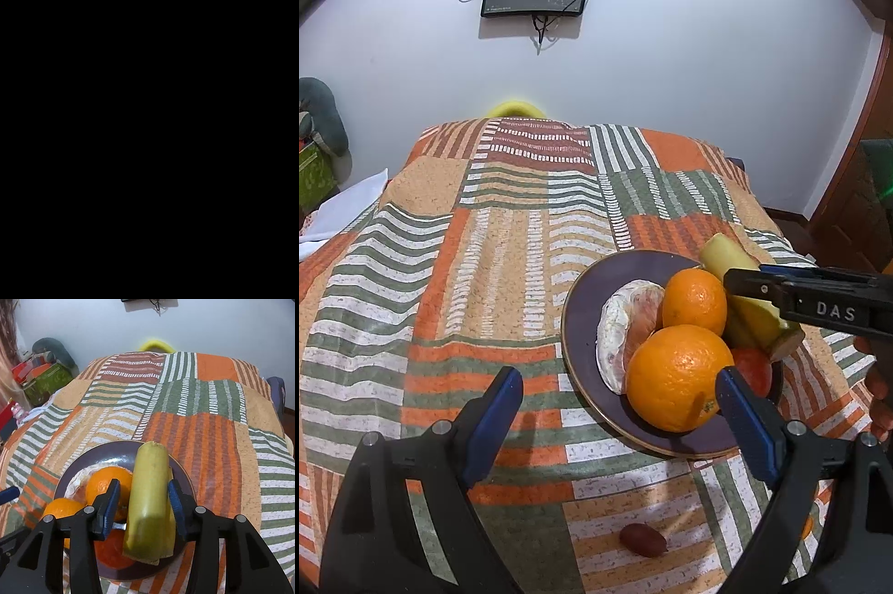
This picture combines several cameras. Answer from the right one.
Prompt: Say the depth of the dark purple plate located at (x=582, y=292).
Response: 22 centimeters

Prompt: Report the point-to-point distance between the bedspread located at (x=436, y=297) and the dark purple plate located at (x=582, y=292).
Response: 12 centimeters

Prompt: How far into the scene is the red tomato located at (x=754, y=371), counting from the camera?
Response: 16 centimeters

Prompt: Which one's nearer, point (x=487, y=117) or the bedspread located at (x=436, y=297)?
Response: the bedspread located at (x=436, y=297)

Prompt: From the camera's point of view, which is nearer: point (x=499, y=276) or point (x=715, y=447)?
Response: point (x=715, y=447)

Prompt: Report the depth value at the peeled citrus located at (x=623, y=329).
Response: 19 centimeters

